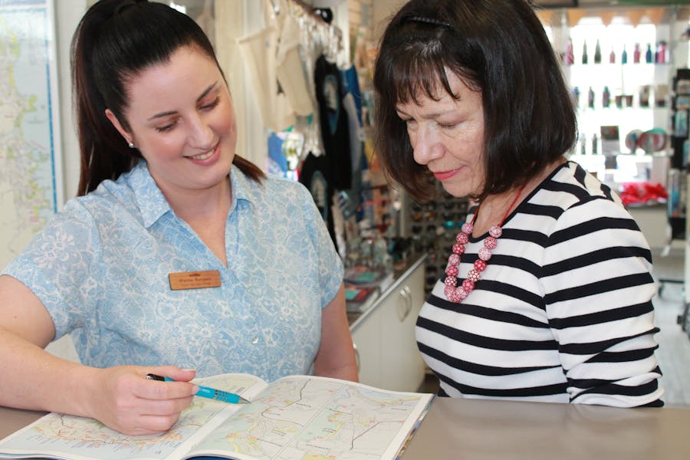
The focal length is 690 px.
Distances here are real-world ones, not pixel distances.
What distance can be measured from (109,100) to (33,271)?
1.42 feet

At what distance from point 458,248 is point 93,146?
3.04 feet

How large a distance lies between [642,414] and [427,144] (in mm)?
651

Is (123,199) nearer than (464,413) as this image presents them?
No

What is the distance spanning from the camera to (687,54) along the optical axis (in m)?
7.51

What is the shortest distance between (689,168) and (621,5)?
2.97m

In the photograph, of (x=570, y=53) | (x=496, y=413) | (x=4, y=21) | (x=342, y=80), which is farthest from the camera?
(x=570, y=53)

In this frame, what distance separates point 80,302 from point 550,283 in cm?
97

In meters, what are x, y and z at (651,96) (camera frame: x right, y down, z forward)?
(3.55, -1.54, 8.04)

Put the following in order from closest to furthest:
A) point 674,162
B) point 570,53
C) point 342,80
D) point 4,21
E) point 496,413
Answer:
point 496,413 < point 4,21 < point 342,80 < point 674,162 < point 570,53

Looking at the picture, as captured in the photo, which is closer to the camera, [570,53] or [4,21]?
[4,21]

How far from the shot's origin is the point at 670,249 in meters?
9.16

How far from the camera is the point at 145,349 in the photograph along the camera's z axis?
154 cm

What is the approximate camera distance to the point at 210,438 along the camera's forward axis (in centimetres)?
111

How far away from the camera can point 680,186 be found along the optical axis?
6.68 metres

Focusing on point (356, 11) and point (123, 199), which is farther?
point (356, 11)

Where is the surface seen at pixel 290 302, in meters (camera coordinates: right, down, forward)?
(-0.13, 0.18, 1.70)

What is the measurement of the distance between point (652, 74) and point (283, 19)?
594 cm

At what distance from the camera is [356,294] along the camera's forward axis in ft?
12.5

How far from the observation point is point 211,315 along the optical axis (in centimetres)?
157

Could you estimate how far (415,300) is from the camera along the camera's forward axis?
504cm

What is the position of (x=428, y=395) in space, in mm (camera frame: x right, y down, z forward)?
(154, 306, 1279)

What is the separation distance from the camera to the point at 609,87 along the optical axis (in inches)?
315
